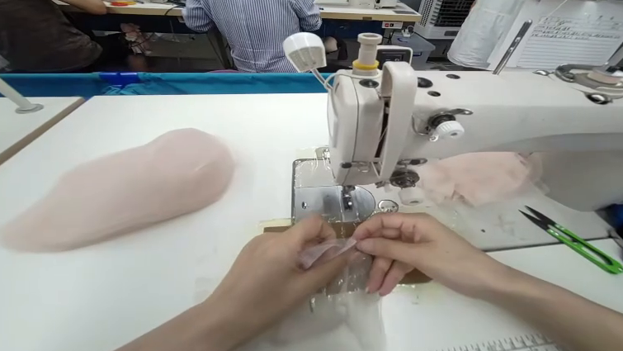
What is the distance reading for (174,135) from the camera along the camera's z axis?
1.157ft

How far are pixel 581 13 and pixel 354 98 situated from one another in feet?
1.68

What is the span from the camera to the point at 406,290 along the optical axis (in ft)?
0.91

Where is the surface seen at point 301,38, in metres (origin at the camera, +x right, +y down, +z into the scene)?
(-0.007, -0.115, 0.152)

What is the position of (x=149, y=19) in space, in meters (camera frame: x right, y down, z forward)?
(-0.875, -1.103, 1.325)

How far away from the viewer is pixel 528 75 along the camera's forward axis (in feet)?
0.59

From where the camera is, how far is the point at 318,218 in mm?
245

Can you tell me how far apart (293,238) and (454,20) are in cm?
258.5

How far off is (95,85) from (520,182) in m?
0.85

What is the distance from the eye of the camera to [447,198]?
33.2cm

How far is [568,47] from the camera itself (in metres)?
0.36

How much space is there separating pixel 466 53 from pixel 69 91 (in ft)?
5.04

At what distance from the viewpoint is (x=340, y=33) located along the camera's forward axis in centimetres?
123.2

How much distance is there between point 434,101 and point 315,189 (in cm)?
23.1

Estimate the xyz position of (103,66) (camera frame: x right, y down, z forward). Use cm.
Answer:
(-106.2, -73.9, 136.1)

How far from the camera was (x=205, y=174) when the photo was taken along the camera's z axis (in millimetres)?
321

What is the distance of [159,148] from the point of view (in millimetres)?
319
